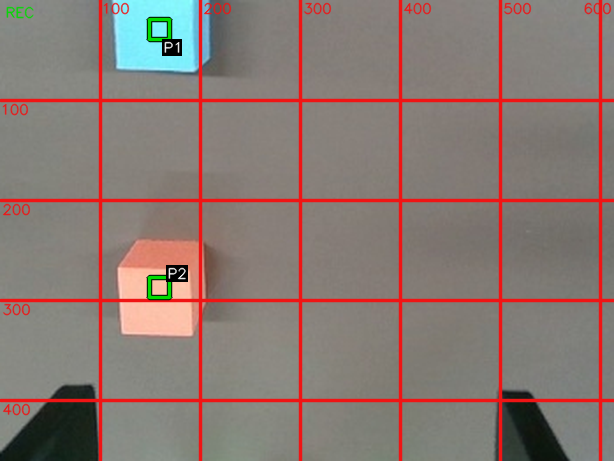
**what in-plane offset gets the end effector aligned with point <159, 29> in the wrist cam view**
Left by 12.4 centimetres, up by 11.4 centimetres.

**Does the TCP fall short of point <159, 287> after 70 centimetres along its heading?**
Nope.

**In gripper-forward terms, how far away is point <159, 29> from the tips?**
35.1 centimetres.

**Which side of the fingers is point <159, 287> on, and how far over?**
Left by 14.2 centimetres.

